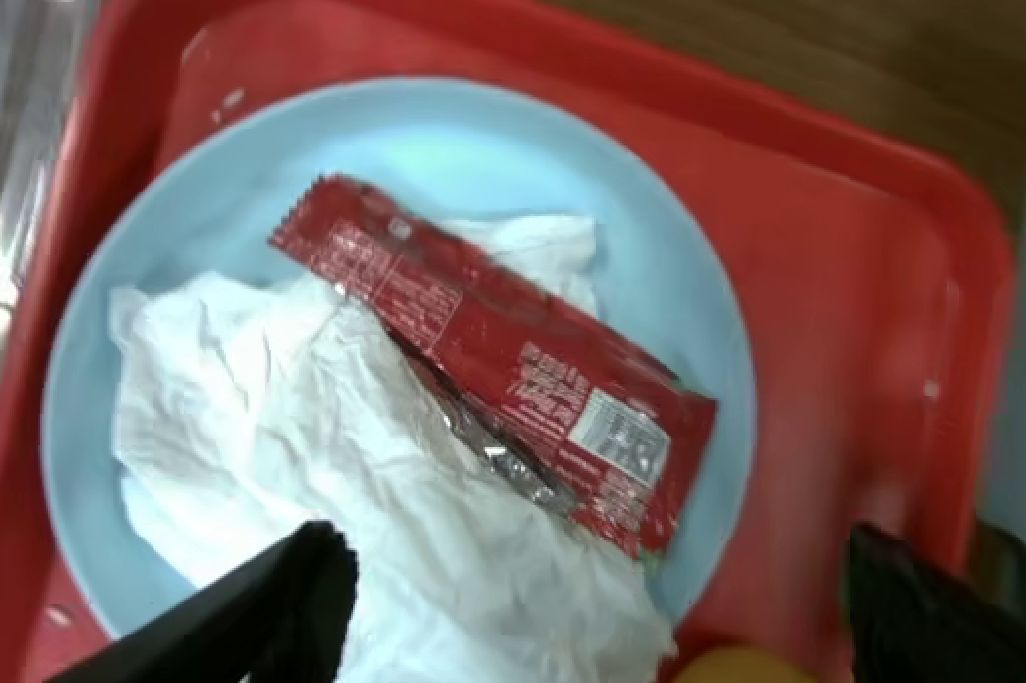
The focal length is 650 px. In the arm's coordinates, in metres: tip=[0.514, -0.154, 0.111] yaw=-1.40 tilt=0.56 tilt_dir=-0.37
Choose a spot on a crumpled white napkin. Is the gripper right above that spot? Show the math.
Crumpled white napkin: at (302, 446)
Where the gripper would land: (496, 455)
Error right in the image ~ -0.051 m
Error up in the image ~ 0.004 m
Image right, in the arm's axes = (cos(yaw), sin(yaw)) = (cos(-1.40), sin(-1.40)) = (0.170, -0.985)
Image up, in the arm's axes = (-sin(yaw), cos(yaw)) = (0.985, 0.170)
Move = error right * image right + error up * image up = -0.051 * (0.170, -0.985) + 0.004 * (0.985, 0.170) = (-0.005, 0.051) m
Goal = tip + move = (0.514, -0.154) + (-0.005, 0.051) = (0.509, -0.103) m
Length of the move = sqrt((-0.005)**2 + 0.051**2) = 0.051 m
Lined up (within 0.02 m)? 0.051 >= 0.02, so no
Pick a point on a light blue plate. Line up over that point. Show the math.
Light blue plate: at (646, 258)
Where the gripper would land: (496, 455)
Error right in the image ~ 0.050 m
Error up in the image ~ 0.059 m
Image right, in the arm's axes = (cos(yaw), sin(yaw)) = (cos(-1.40), sin(-1.40)) = (0.170, -0.985)
Image up, in the arm's axes = (-sin(yaw), cos(yaw)) = (0.985, 0.170)
Move = error right * image right + error up * image up = 0.050 * (0.170, -0.985) + 0.059 * (0.985, 0.170) = (0.067, -0.039) m
Goal = tip + move = (0.514, -0.154) + (0.067, -0.039) = (0.581, -0.193) m
Length of the move = sqrt(0.067**2 + (-0.039)**2) = 0.078 m
Lined up before the move (within 0.02 m)? 0.078 >= 0.02, so no
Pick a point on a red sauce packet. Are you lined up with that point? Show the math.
Red sauce packet: at (498, 347)
Where the gripper would land: (496, 455)
Error right in the image ~ 0.000 m
Error up in the image ~ 0.030 m
Image right, in the arm's axes = (cos(yaw), sin(yaw)) = (cos(-1.40), sin(-1.40)) = (0.170, -0.985)
Image up, in the arm's axes = (-sin(yaw), cos(yaw)) = (0.985, 0.170)
Move = error right * image right + error up * image up = 0.000 * (0.170, -0.985) + 0.030 * (0.985, 0.170) = (0.030, 0.005) m
Goal = tip + move = (0.514, -0.154) + (0.030, 0.005) = (0.544, -0.149) m
Length of the move = sqrt(0.030**2 + 0.005**2) = 0.030 m
Lined up (within 0.02 m)? 0.030 >= 0.02, so no
